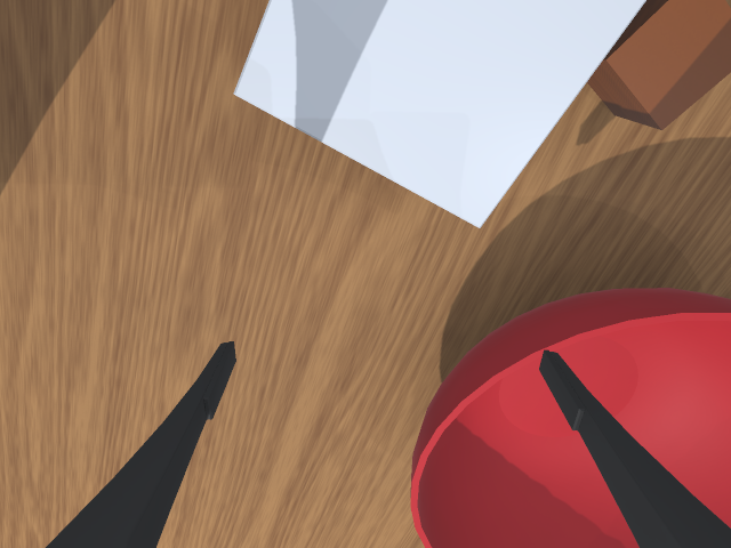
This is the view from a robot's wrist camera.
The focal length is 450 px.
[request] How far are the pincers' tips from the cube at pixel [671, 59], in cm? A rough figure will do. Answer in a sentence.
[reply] The cube at pixel [671, 59] sits 13 centimetres from the gripper's fingertips.
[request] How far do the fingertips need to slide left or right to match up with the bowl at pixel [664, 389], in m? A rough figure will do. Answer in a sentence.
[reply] Seen from the wrist camera, the bowl at pixel [664, 389] is offset from the fingertips by 0.15 metres right.
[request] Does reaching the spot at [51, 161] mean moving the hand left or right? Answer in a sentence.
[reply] Relative to the end effector, the spot at [51, 161] falls on the left.
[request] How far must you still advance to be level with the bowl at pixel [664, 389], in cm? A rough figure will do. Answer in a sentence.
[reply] The bowl at pixel [664, 389] lies ahead of the gripper tips, along the gripper axis, by 8 centimetres.
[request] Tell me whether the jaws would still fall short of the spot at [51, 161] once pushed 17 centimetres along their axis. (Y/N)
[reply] N
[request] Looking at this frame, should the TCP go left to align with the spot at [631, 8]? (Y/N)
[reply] N
